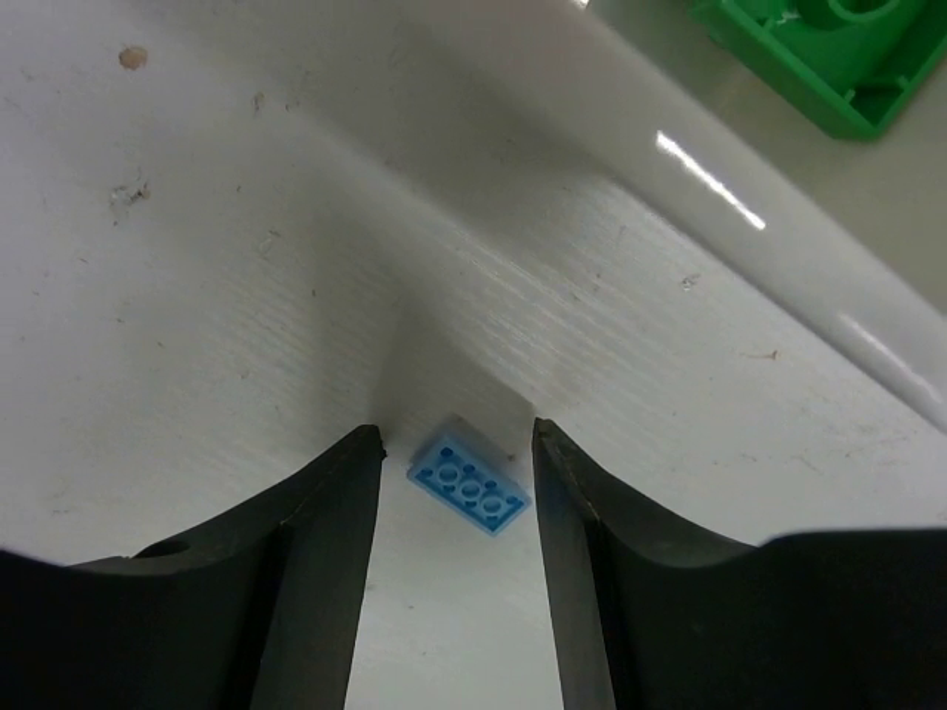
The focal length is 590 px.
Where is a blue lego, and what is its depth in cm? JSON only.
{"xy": [449, 469], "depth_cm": 15.6}
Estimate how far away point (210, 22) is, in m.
0.112
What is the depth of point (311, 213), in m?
0.128
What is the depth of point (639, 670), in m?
0.062
